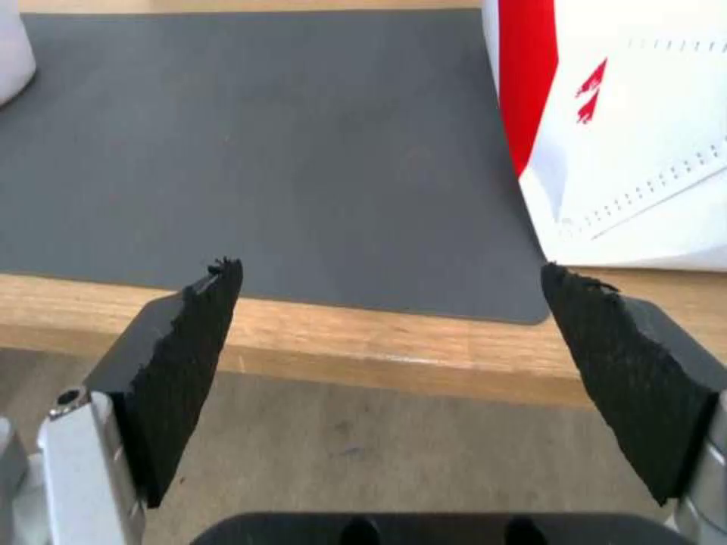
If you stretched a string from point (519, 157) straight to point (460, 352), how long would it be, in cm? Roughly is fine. 10
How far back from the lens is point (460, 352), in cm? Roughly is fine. 19
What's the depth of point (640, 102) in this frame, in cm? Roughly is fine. 16
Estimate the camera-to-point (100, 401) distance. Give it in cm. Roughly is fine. 7
